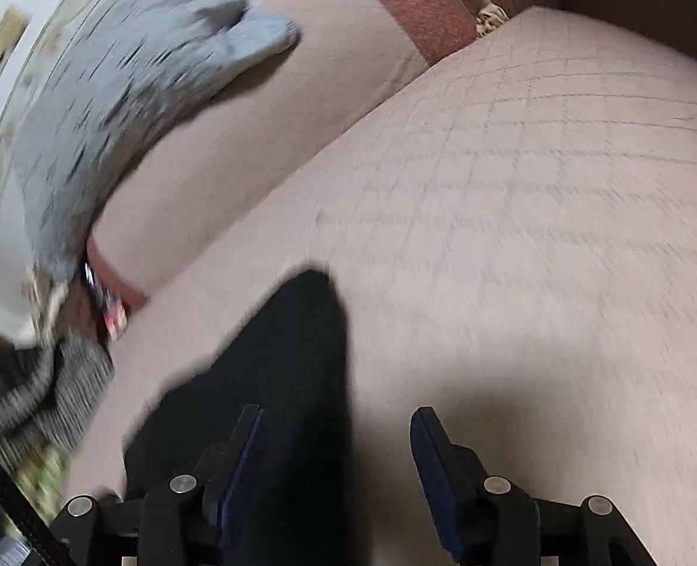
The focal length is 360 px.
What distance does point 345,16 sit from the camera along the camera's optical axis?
1.241ft

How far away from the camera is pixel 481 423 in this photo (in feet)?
0.514

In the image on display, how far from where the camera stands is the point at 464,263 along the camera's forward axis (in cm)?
21.5

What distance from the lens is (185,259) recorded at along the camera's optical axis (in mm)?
587

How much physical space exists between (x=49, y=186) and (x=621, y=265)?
30.53 inches

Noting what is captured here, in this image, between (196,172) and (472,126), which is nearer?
(472,126)

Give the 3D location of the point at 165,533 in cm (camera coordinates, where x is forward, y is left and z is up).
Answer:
(5.2, 3.6, -4.9)

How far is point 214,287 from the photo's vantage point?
432 mm

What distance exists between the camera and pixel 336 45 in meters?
0.396

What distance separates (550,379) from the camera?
5.78 inches

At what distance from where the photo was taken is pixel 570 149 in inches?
8.07

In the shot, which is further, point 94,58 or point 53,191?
point 53,191

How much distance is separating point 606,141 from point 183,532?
0.290m

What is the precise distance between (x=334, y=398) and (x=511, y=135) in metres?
0.233

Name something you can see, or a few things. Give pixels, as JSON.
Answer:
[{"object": "pants", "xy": [284, 385]}]

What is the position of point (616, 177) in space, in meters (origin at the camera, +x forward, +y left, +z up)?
(0.172, -0.164, 0.069)

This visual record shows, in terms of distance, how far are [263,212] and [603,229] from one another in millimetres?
393

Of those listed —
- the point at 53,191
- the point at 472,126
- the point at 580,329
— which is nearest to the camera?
the point at 580,329
